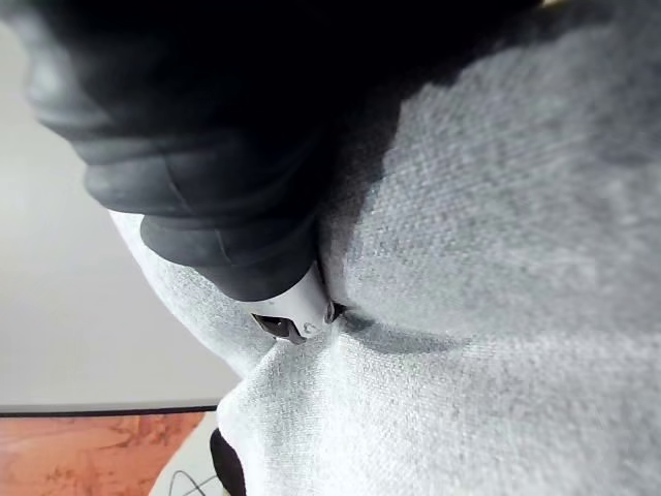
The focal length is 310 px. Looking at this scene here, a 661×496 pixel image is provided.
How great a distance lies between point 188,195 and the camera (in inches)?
2.42

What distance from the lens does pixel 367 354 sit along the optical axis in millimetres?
95

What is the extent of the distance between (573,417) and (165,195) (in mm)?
97

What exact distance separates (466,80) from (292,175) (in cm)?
3.7

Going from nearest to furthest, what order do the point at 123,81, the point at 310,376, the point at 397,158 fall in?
the point at 123,81
the point at 397,158
the point at 310,376

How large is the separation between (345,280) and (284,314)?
2.1 cm

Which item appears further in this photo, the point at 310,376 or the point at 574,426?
the point at 310,376

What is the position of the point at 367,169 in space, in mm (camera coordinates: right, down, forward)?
(10, -20, 70)

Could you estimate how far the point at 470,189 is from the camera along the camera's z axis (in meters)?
0.063

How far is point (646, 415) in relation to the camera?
5.7cm

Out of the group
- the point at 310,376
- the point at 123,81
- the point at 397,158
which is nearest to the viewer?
the point at 123,81

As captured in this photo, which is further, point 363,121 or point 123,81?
point 363,121

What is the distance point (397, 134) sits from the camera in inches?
2.50

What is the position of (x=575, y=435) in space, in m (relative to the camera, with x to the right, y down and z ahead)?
(0.054, 0.037, 0.066)

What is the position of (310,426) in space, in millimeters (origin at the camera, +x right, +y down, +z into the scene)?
(-5, 64, 120)

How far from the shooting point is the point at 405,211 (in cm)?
7.1

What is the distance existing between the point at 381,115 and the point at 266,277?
0.044 metres

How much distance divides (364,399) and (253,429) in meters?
0.063

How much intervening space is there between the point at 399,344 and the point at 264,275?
4.3 cm

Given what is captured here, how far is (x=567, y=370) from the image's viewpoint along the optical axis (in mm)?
68

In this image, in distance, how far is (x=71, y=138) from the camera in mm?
54

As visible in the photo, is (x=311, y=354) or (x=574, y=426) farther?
(x=311, y=354)

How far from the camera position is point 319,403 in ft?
0.370
